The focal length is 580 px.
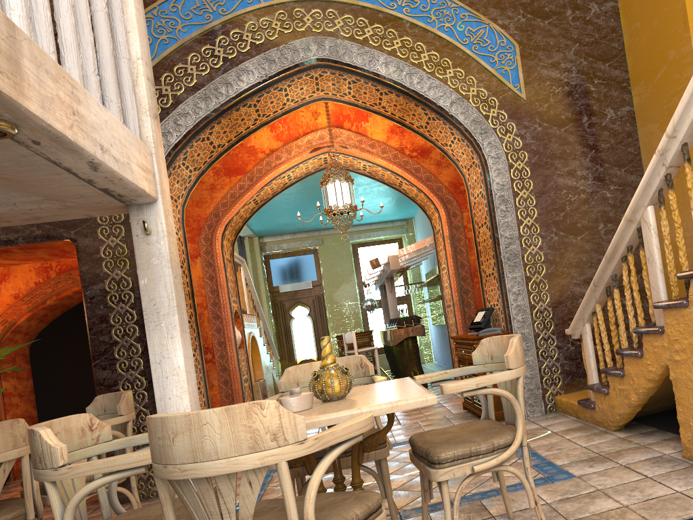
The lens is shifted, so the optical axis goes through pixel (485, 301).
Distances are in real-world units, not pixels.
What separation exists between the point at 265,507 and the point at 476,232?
18.4 feet

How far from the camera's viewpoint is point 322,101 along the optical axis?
7527 mm

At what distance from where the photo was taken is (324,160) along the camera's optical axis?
33.0ft

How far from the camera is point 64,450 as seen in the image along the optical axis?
2263mm

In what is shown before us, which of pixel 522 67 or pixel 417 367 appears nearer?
pixel 522 67

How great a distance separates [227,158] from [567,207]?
5645 millimetres

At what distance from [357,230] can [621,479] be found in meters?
14.4

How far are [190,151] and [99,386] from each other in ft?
8.69

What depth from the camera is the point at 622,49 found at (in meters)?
7.34

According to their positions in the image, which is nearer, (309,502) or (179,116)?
(309,502)

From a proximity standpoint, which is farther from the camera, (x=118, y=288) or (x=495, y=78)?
(x=495, y=78)

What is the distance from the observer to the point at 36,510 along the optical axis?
332 cm

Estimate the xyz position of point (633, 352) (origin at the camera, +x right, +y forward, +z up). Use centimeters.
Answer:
(123, 475, -42)

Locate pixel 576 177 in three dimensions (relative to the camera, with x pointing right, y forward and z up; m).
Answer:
(1.10, 7.11, 1.53)

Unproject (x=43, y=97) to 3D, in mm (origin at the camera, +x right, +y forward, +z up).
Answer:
(-1965, 2543, 897)

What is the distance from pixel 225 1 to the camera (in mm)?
6221

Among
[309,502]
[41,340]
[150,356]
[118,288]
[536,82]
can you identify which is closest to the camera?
[309,502]

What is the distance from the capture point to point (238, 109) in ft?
21.2

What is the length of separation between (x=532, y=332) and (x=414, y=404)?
4272 mm

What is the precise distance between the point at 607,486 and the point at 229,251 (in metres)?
8.14

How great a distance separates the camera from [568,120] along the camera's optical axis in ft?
23.4

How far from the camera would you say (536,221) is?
6.96 metres

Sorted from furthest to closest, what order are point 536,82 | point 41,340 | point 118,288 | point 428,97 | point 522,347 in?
point 41,340
point 536,82
point 428,97
point 118,288
point 522,347
